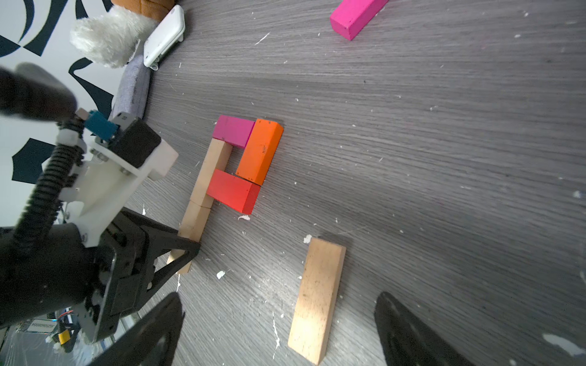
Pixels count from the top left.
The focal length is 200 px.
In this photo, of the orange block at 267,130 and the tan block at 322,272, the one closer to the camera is the tan block.
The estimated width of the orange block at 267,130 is 3.1 cm.
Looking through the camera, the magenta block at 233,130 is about 23.2 cm away.
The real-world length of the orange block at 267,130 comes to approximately 6.0 cm.
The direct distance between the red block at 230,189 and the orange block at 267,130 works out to 6.8 cm.
